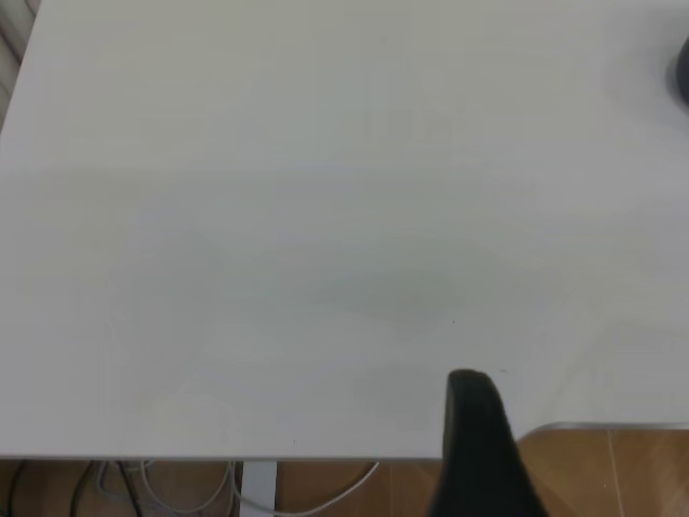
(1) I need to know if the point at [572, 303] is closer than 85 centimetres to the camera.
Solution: yes
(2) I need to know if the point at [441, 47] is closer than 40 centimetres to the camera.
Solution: no
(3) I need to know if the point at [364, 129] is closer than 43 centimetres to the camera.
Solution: no
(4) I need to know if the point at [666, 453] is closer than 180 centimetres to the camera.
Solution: yes
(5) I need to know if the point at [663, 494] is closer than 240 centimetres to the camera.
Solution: yes
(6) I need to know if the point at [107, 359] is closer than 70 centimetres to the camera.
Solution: yes
